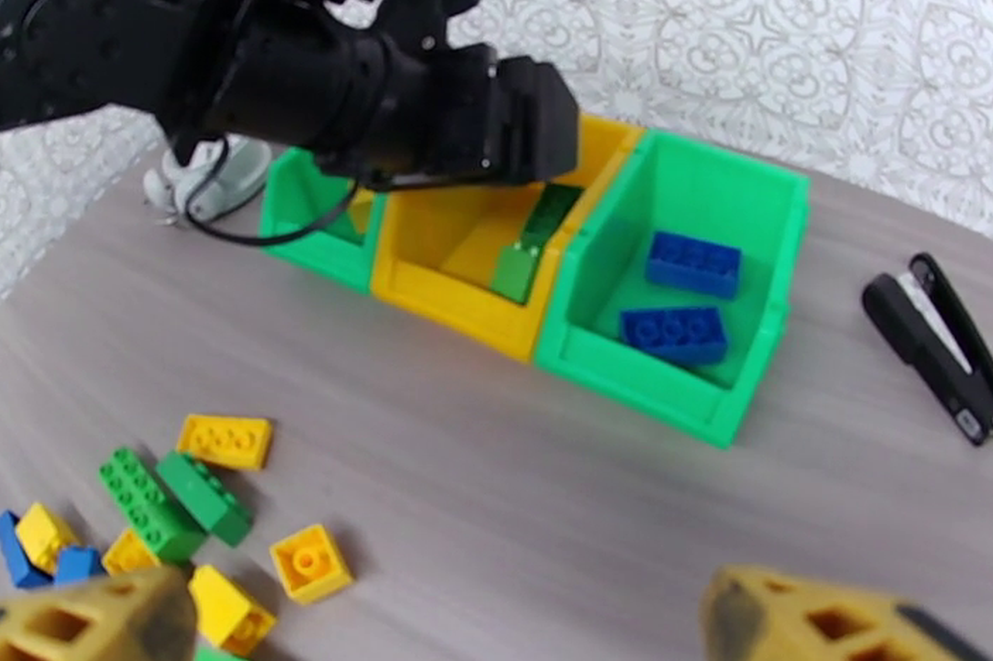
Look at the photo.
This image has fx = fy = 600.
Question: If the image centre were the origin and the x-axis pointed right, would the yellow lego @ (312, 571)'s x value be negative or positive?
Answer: negative

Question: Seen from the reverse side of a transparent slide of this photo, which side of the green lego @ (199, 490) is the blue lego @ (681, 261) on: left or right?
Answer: left

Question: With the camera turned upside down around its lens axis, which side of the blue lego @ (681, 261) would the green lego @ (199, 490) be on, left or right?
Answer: right

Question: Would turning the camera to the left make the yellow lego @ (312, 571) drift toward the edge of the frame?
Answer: no

